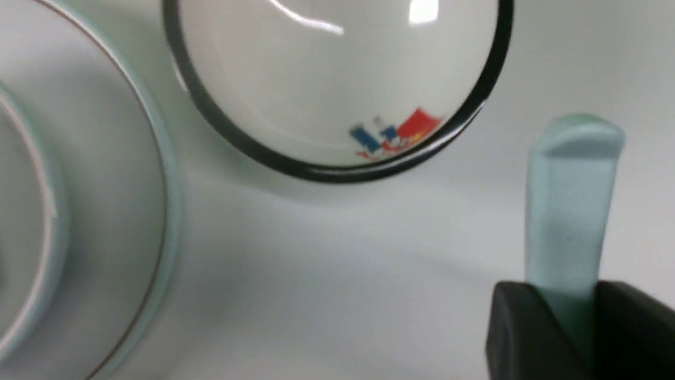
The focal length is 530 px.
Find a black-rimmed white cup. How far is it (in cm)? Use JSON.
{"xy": [340, 55], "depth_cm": 21.7}
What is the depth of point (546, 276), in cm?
10.8
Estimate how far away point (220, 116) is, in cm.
17.9
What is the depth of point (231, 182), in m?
0.231
